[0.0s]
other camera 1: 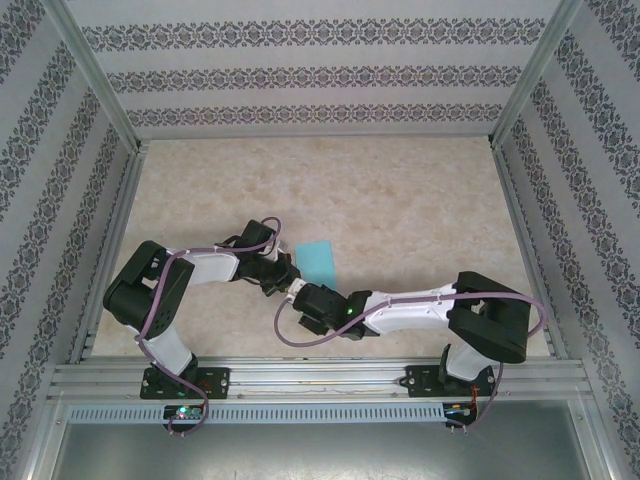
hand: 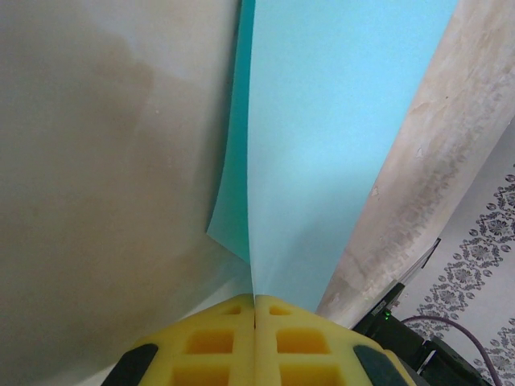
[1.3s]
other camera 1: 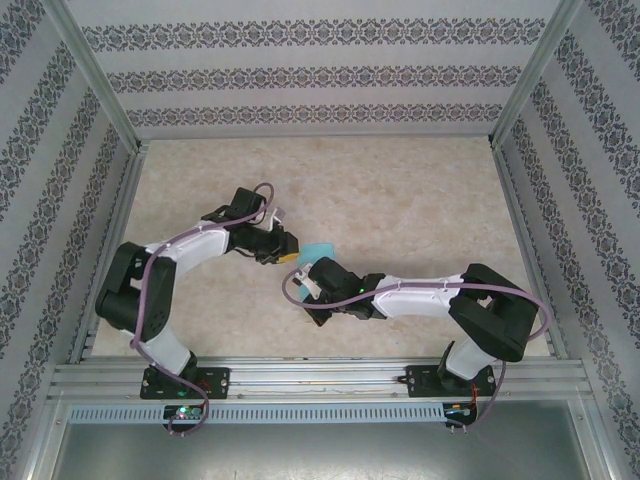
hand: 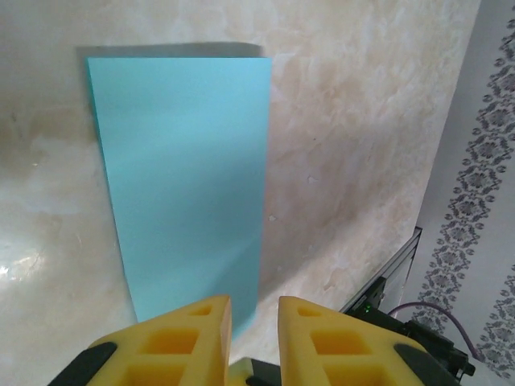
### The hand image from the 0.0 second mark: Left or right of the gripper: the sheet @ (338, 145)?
Right

